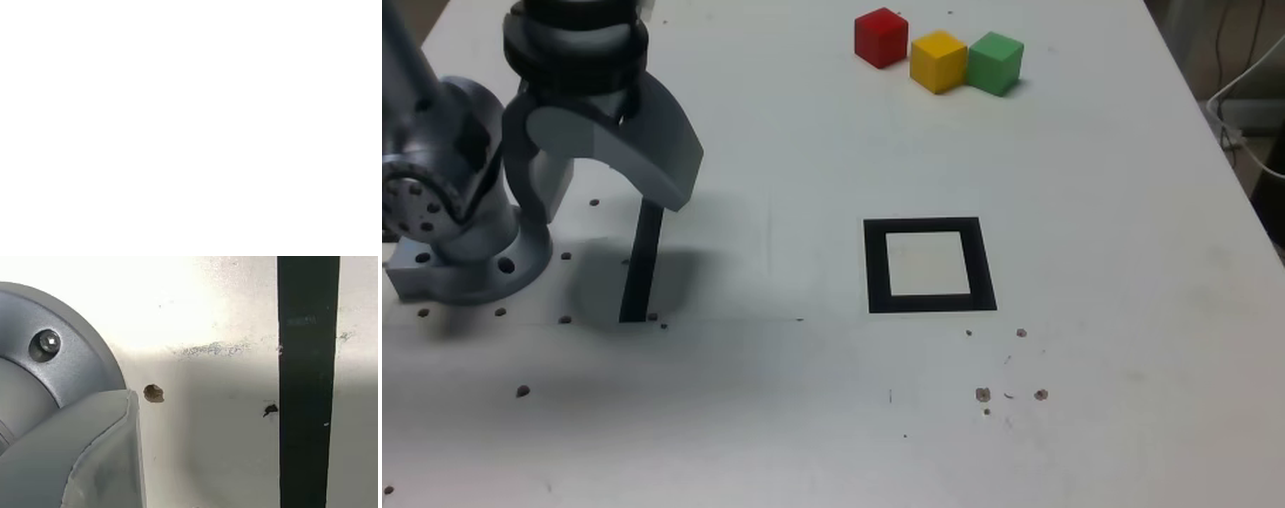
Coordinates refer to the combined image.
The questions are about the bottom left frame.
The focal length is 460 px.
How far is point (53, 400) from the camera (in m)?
0.188
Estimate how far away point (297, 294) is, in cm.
16.1
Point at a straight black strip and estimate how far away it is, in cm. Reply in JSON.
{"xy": [308, 344], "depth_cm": 17.0}
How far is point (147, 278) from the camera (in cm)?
17.3
